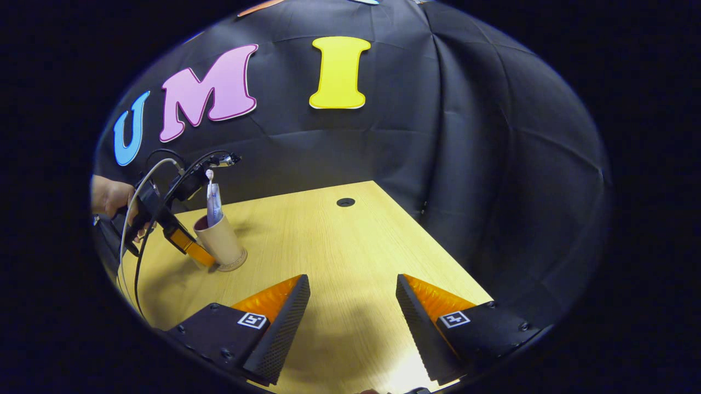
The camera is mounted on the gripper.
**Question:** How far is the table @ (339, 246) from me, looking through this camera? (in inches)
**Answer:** 14 inches

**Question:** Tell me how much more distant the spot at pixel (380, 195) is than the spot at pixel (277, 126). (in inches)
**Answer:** 5 inches

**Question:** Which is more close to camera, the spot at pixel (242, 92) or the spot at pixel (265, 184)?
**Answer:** The spot at pixel (242, 92)

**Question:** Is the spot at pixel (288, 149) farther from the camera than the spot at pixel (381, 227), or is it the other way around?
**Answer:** The spot at pixel (288, 149)

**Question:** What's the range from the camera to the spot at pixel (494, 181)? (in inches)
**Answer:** 16 inches

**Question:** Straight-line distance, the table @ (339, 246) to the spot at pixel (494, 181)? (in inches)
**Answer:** 20 inches

